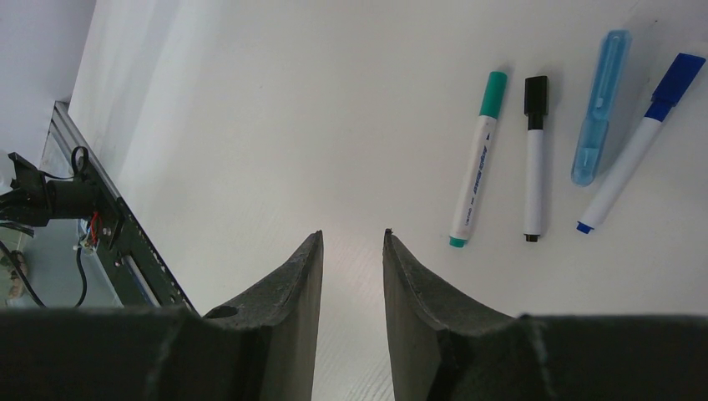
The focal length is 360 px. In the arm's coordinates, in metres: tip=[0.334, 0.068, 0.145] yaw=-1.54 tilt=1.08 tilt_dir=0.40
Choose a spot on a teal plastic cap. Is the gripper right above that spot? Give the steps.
Teal plastic cap: pixel (458, 242)
Going straight down, the gripper lands at: (454, 234)
Gap right in the image: about 0.002 m
Gap up in the image: about -0.006 m
Image right, in the arm's axes = (cos(yaw), sin(yaw)) = (cos(-1.54), sin(-1.54)) = (0.031, -1.000)
Image up, in the arm's axes = (-sin(yaw), cos(yaw)) = (1.000, 0.031)
Move = gap right * image right + gap up * image up = 0.002 * (0.031, -1.000) + (-0.006) * (1.000, 0.031) = (-0.006, -0.002) m
Goal = tip + move = (0.334, 0.068) + (-0.006, -0.002) = (0.328, 0.066) m
Distance to move = sqrt((-0.006)^2 + (-0.002)^2) = 0.006 m
Lined up (within 0.02 m)? 0.006 < 0.02, so yes
